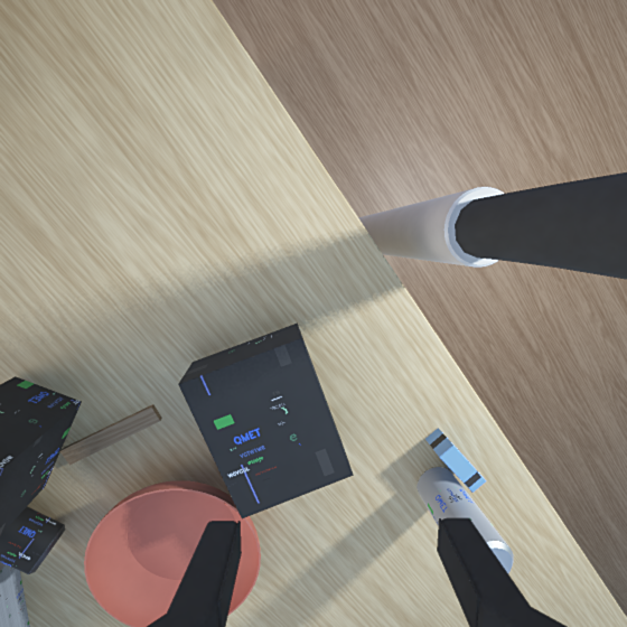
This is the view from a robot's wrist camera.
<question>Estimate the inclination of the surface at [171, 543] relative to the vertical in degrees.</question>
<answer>90</answer>
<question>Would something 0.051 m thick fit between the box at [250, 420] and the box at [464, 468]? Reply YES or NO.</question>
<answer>YES</answer>
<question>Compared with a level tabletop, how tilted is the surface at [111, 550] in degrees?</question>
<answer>44</answer>
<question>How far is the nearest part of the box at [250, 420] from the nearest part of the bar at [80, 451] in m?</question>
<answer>0.061</answer>
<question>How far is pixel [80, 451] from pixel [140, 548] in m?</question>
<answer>0.149</answer>
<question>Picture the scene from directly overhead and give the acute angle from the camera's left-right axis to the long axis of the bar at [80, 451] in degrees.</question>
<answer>25</answer>
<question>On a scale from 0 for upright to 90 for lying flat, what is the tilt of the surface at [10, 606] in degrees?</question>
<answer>0</answer>
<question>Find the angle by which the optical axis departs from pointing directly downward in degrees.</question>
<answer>13</answer>
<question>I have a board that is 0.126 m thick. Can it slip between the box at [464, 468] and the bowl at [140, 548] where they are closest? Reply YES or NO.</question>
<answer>YES</answer>
